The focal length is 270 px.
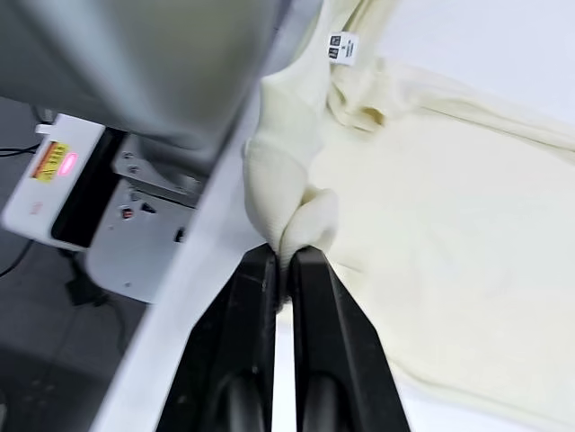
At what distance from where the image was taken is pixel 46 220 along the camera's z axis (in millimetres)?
657

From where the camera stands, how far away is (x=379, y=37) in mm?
257

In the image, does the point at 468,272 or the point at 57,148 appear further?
the point at 57,148

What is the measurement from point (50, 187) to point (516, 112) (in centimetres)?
89.9

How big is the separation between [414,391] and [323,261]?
17.7 centimetres

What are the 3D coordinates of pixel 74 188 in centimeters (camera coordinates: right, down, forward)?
(-52.4, -10.7, 67.3)

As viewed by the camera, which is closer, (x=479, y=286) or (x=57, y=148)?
(x=479, y=286)

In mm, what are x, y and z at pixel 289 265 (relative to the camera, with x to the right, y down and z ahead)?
(1, 10, 82)

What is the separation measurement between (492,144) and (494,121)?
0.023 meters

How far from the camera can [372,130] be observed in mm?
236

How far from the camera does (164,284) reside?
198 millimetres

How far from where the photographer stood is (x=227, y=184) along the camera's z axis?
21.9cm

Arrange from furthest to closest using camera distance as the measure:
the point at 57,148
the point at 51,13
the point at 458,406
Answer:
1. the point at 57,148
2. the point at 458,406
3. the point at 51,13

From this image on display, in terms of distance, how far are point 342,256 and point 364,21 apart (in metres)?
0.212

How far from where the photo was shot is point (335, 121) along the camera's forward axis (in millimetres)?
235

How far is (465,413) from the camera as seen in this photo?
19.4cm

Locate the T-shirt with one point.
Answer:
(296, 211)

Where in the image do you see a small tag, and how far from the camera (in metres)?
(341, 43), 0.227 metres

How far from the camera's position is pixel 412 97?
9.57 inches
